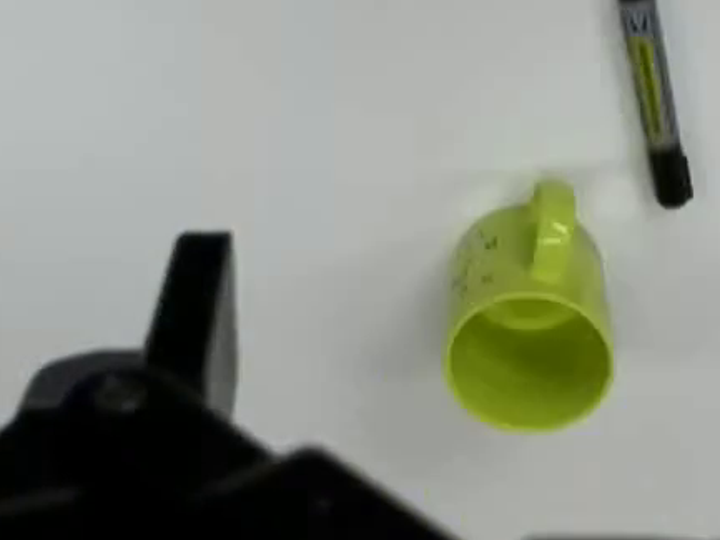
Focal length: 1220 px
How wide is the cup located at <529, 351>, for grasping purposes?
78 millimetres
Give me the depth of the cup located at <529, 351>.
688 millimetres
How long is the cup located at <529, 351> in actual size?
125 millimetres
